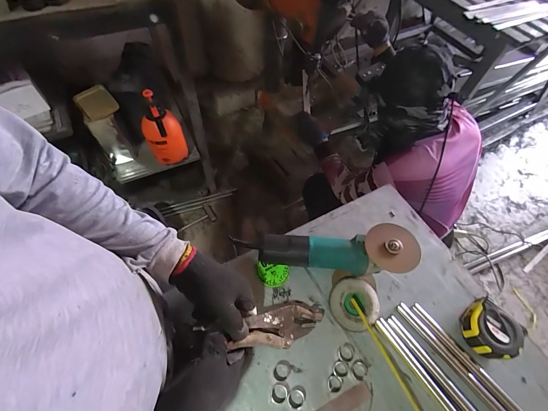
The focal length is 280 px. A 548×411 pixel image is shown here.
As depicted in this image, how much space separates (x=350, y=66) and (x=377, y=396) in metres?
2.540

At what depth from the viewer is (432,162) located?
78.5cm

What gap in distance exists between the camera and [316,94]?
1272mm

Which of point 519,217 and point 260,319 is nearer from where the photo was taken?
point 260,319

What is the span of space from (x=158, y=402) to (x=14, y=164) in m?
0.329

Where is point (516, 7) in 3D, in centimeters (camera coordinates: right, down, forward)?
(101.5, -82.6, 117.0)

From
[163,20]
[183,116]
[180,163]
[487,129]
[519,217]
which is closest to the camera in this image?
[163,20]

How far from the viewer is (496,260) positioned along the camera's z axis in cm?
154.2

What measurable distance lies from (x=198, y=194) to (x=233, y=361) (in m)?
1.290

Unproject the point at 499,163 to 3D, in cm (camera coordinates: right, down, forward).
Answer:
(157.8, -29.7, 196.4)

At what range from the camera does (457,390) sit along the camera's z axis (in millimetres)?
464

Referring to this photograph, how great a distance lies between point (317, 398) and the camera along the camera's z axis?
1.471 feet

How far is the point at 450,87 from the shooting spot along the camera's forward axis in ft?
2.338

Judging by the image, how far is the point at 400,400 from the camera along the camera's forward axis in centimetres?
45.4

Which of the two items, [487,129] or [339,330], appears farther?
[487,129]

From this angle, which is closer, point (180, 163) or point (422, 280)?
point (422, 280)

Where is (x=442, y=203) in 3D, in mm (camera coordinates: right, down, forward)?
(509, -7, 854)

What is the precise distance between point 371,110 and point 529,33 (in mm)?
852

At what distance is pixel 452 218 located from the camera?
0.939 m

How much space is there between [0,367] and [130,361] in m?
0.132

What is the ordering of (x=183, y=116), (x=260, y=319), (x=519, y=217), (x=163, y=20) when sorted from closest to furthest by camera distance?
1. (x=260, y=319)
2. (x=163, y=20)
3. (x=183, y=116)
4. (x=519, y=217)

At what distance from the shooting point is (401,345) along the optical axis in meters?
0.490

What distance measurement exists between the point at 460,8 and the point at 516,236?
4.080 ft
